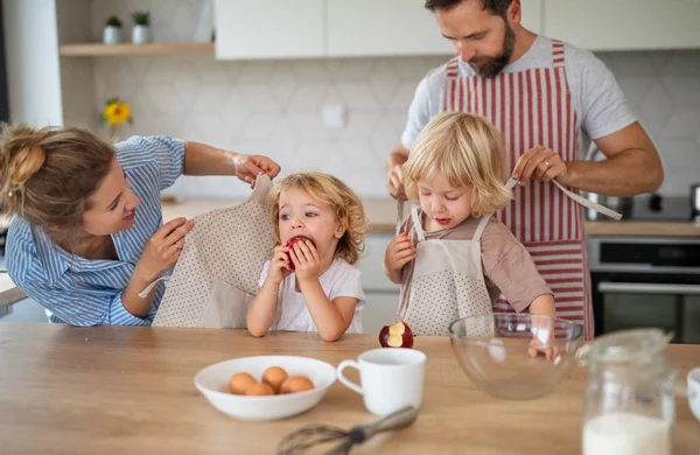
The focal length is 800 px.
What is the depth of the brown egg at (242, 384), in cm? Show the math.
Edges: (228, 382), (256, 382)
True size ~ 4.1 cm
Apparent size = 256 - 228 = 28 px
Depth = focal length * true size / apparent size = 800 * 4.1 / 28 = 117.1 cm
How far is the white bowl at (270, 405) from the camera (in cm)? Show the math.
Edges: (192, 382), (334, 382)
True size ~ 20.2 cm
Apparent size = 334 - 192 = 142 px
Depth = focal length * true size / apparent size = 800 * 20.2 / 142 = 113.8 cm
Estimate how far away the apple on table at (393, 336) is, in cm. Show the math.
Edges: (378, 335), (413, 335)
True size ~ 6.0 cm
Apparent size = 413 - 378 = 35 px
Depth = focal length * true size / apparent size = 800 * 6.0 / 35 = 137.1 cm
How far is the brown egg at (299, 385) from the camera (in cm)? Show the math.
Edges: (279, 391), (313, 384)
True size ~ 4.9 cm
Apparent size = sqrt((313 - 279)**2 + (391 - 384)**2) = 35 px
Depth = focal length * true size / apparent size = 800 * 4.9 / 35 = 112.0 cm
